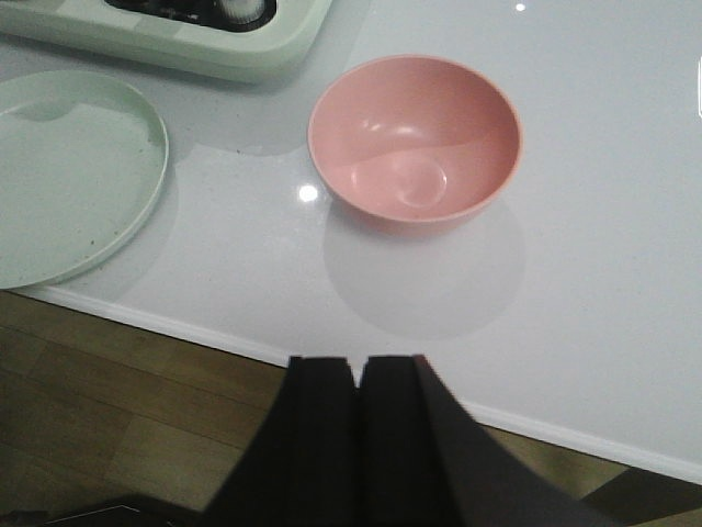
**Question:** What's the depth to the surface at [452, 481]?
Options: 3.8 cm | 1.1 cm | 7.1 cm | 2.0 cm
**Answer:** 7.1 cm

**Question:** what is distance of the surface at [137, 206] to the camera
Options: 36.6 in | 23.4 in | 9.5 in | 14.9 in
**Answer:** 14.9 in

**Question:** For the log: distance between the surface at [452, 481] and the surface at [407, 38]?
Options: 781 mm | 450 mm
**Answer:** 450 mm

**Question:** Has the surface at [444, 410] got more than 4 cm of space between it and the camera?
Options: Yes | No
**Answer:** Yes

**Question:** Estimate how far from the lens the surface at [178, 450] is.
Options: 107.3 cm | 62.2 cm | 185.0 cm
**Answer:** 107.3 cm

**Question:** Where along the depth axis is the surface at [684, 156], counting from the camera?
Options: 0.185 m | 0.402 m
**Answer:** 0.402 m

